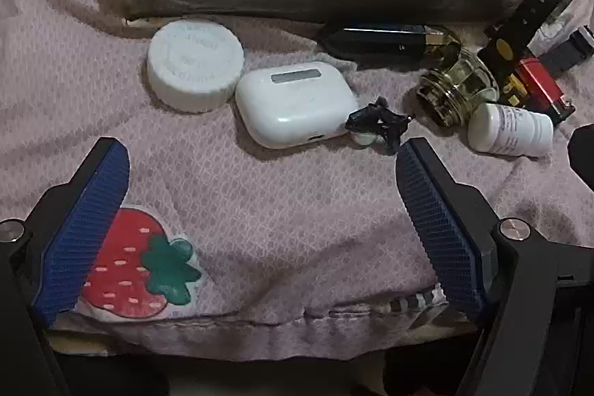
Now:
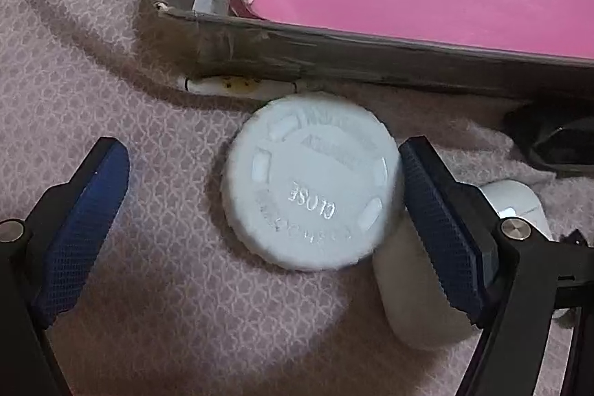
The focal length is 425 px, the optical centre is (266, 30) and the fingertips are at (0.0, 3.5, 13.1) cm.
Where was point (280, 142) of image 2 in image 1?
[174, 38]
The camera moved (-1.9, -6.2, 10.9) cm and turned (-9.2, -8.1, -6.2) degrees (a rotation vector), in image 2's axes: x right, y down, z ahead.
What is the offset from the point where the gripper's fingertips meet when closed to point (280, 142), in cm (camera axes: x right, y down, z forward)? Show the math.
Match in image 1: (174, 38)
Lens distortion: small
Corrected for the turn = (174, 38) rotated by (9.2, 8.1, 6.2) degrees = (238, -37)
Disparity in y = -37 - 142 = -179 px
Pixels from centre = -37 - 30 = -67 px
Depth = (focal length * move down - pixels from centre * move ahead) / disparity = (425 * (-6.2) - (-67) * 10.9) / (-179) = (-2635 - (-730.3)) / (-179) = -1904.7 / (-179) = 10.6 cm
Right of the camera = (x - centre x) * depth / focal length = (280 - 266) * 10.6 / 425 = 0.3 cm
Down from the camera = (y - centre y) * depth / focal length = (142 - 30) * 10.6 / 425 = 2.8 cm
From the fingertips = (right, down, depth) - fingertips = (0.3, 2.8, 10.6) - (0.0, 3.5, 13.1) = (0.3, -0.7, -2.5) cm
Would the fingertips close on that exact spot? maybe
